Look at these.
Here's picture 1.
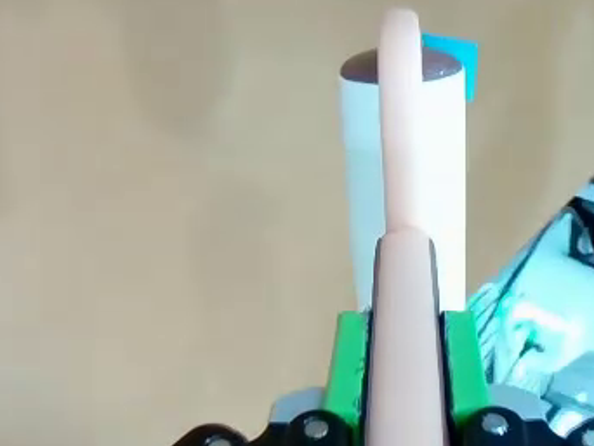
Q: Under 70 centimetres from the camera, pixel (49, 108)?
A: Yes.
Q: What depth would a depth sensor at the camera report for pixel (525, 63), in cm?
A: 54.1 centimetres.
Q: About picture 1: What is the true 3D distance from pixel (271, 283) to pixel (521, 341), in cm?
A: 59.7 centimetres.
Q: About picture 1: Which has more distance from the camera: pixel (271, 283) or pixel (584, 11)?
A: Pixel (584, 11).
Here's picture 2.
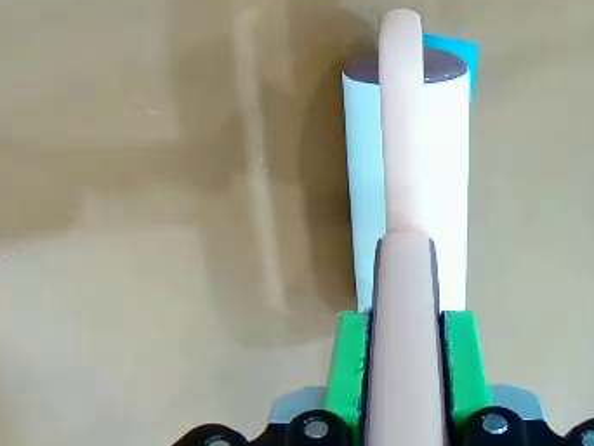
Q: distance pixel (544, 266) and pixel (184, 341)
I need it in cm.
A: 23.1 centimetres.
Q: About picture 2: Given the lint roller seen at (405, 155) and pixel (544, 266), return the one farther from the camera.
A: Pixel (544, 266).
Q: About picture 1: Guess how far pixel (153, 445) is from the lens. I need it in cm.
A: 36.3 centimetres.
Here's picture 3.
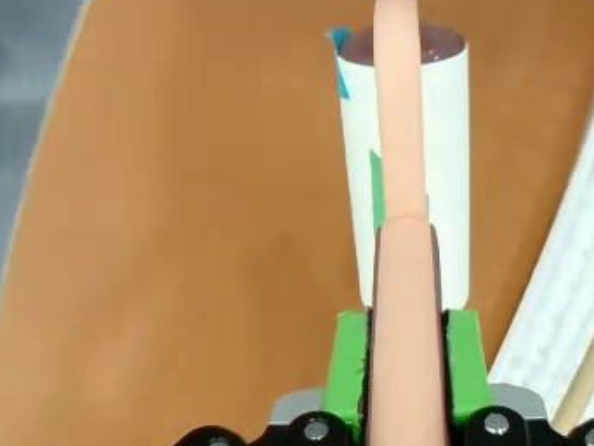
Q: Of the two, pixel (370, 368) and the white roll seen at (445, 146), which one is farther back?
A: The white roll seen at (445, 146).
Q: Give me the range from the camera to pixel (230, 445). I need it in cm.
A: 10.0 centimetres.
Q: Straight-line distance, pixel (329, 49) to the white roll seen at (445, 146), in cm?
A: 25.5 centimetres.
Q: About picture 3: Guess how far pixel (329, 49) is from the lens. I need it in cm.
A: 40.1 centimetres.
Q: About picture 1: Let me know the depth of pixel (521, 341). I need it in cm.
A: 86.7 centimetres.
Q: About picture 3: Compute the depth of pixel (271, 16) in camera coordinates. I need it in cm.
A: 39.9 centimetres.
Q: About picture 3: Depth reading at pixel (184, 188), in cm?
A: 42.8 centimetres.
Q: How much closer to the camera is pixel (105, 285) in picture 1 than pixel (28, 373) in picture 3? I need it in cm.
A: 15.7 centimetres.
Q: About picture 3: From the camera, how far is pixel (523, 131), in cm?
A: 40.8 centimetres.
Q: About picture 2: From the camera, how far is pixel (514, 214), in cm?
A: 31.2 centimetres.
